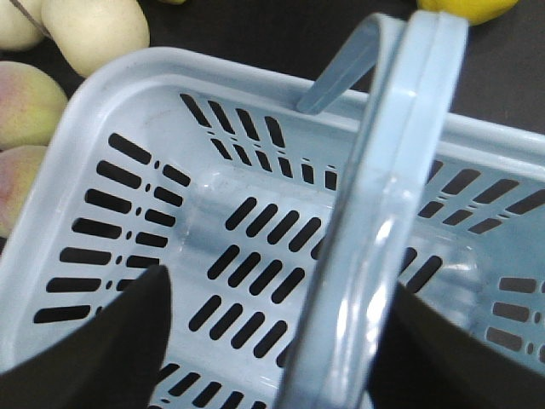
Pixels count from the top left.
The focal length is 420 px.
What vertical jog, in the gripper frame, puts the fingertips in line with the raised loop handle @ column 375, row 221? up by 35 millimetres
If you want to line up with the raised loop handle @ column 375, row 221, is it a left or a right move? right
